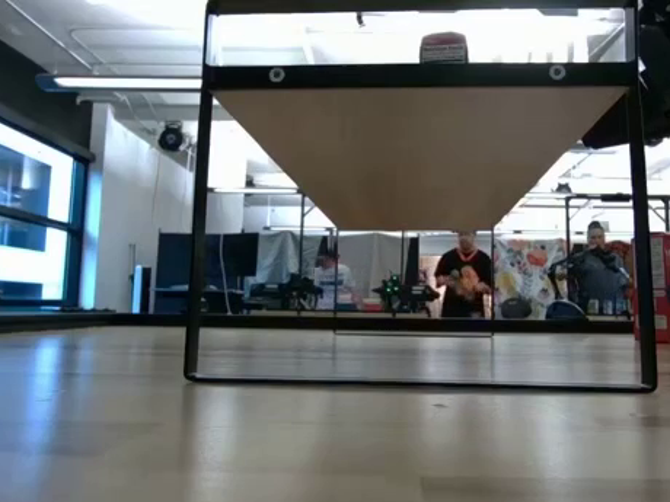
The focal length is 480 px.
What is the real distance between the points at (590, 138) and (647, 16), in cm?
11.2
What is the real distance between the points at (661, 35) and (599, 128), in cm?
10.7
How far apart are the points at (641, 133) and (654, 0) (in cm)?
11.6
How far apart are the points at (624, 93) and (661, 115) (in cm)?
4.5
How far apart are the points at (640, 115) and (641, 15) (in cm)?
9.2
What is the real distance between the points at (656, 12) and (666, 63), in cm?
8.3
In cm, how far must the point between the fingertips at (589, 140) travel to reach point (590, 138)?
1.8
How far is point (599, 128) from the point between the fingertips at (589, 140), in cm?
2.6
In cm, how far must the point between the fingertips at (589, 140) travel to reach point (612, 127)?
3.6
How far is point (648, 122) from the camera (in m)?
0.422
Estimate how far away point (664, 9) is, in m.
0.401
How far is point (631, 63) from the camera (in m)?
0.414
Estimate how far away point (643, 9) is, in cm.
42.8
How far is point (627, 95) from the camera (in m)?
0.432
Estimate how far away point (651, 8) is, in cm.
40.7
